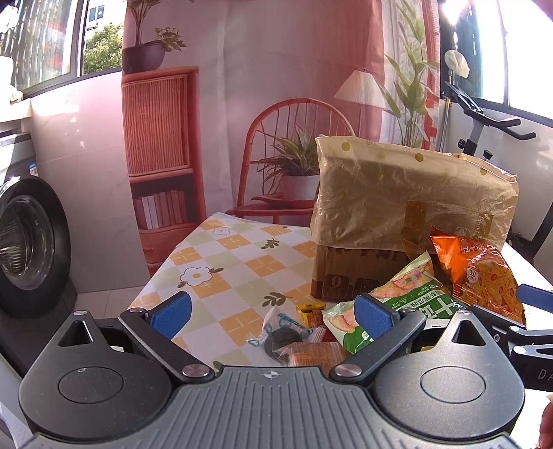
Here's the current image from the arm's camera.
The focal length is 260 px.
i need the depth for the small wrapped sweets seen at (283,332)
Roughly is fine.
29 centimeters.
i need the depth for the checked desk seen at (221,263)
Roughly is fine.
47 centimeters.
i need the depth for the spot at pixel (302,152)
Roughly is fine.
78 centimeters.
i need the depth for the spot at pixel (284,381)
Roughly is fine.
6 centimeters.
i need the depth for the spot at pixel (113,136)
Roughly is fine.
83 centimeters.
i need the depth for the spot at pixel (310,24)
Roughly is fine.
59 centimeters.
